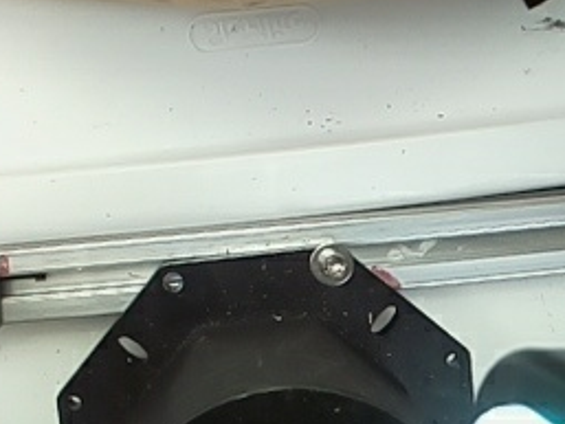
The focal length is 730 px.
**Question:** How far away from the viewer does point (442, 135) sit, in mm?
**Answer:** around 289 mm

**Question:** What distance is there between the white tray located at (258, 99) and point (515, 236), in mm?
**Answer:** around 113 mm

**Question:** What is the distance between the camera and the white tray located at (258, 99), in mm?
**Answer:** around 279 mm

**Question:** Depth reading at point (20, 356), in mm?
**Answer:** around 274 mm

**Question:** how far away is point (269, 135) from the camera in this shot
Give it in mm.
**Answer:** around 280 mm

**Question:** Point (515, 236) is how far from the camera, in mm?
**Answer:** around 296 mm

